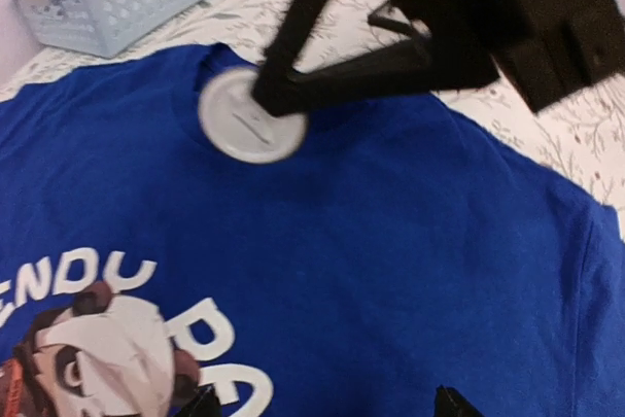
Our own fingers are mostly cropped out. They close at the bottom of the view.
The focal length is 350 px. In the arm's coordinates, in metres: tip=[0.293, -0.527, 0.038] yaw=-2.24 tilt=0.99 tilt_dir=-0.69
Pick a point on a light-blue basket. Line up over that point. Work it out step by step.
Light-blue basket: pixel (90, 20)
Where the gripper would land: (325, 410)
Gap right in the picture ≈ -0.208 m
Gap up in the picture ≈ 0.270 m
Picture right, in the arm's axes = (cos(yaw), sin(yaw)) = (cos(-2.24), sin(-2.24)) = (-0.620, -0.784)
Picture up, in the arm's axes = (-sin(yaw), cos(yaw)) = (0.784, -0.620)
Move = gap right × picture right + gap up × picture up = -0.208 × (-0.620, -0.784) + 0.270 × (0.784, -0.620) = (0.341, -0.004) m
Target = tip + move = (0.293, -0.527) + (0.341, -0.004) = (0.634, -0.531) m
Length of the move = √(0.341² + (-0.004)²) = 0.341 m
Lined up already (within 0.02 m)? 0.341 ≥ 0.02, so no
